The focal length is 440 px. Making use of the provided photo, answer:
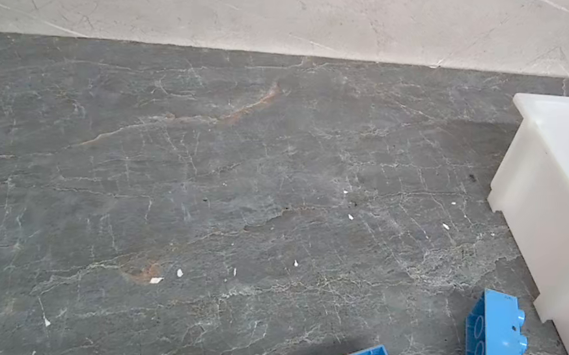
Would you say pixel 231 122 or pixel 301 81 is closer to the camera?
pixel 231 122

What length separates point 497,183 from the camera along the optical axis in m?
0.329

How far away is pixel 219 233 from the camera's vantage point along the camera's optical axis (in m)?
0.299

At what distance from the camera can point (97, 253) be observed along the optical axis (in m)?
0.284

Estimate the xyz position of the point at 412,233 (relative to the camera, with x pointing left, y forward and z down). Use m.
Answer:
(-0.094, 0.310, 0.038)

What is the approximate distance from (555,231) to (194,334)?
0.743ft

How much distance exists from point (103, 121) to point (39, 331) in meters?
0.177

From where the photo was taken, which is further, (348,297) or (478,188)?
(478,188)

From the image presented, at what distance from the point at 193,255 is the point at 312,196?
9.7cm

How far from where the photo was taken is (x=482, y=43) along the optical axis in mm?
504

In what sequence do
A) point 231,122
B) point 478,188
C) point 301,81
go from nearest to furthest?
point 478,188
point 231,122
point 301,81

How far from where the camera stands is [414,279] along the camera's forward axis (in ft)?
0.921

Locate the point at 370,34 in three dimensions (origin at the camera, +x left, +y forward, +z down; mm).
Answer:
(-100, 499, -151)

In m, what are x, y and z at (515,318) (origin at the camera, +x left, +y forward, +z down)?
(-0.129, 0.228, 0.073)

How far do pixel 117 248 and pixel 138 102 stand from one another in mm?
150

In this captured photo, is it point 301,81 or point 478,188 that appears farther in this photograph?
point 301,81

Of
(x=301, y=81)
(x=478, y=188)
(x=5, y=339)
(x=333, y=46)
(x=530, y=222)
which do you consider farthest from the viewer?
(x=333, y=46)

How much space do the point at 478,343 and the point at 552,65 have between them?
1.400 feet

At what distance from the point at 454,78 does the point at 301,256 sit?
0.289 m

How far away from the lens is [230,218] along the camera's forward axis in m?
0.310

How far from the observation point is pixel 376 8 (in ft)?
1.580

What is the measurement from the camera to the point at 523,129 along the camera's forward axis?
297 mm

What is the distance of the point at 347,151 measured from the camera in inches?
14.56
